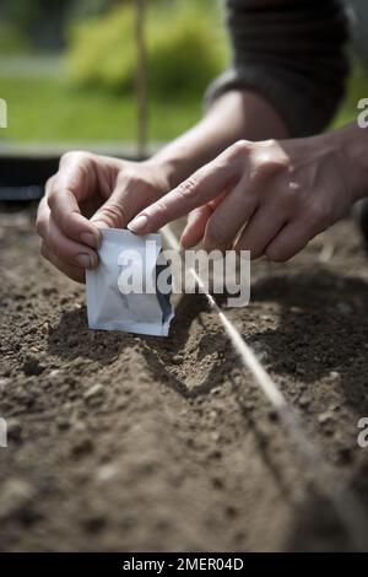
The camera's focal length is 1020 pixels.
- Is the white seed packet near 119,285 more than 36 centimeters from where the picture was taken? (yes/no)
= yes
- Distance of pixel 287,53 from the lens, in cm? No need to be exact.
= 96
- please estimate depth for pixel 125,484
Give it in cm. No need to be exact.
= 55
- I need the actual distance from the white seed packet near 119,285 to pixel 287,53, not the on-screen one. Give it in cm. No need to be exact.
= 39
